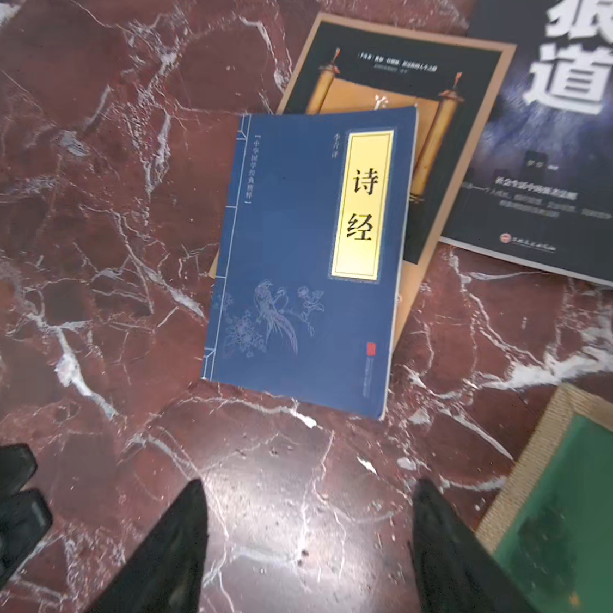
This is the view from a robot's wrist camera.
Query: The cover at (575, 175) within 10 centimeters of the fingers' ends?
Result: no
Query: The big white title at (571, 72) sideways from the fingers: how far? Use centimeters.
Result: 17.7 centimeters to the right
Query: From the fingertips, how far forward (along the gripper axis) is the navy book at (306, 281)? Use centimeters.
Result: 16.4 centimeters
